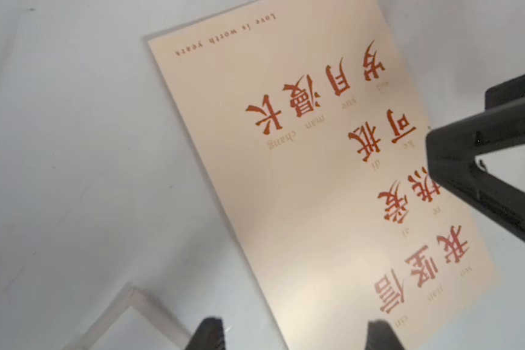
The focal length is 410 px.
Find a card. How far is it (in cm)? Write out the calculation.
Pixel: (302, 112)
Edges: (253, 3), (412, 349)
Span in the image = √((412 − 253)² + (349 − 3)²) = 381 px
True span ≈ 14.3 cm
Distance = focal length × true span ÷ span in the image = 410 × 14.3 ÷ 381 = 15.4 cm
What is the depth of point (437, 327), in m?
0.167
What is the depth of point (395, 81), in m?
0.174
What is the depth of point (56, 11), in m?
0.136
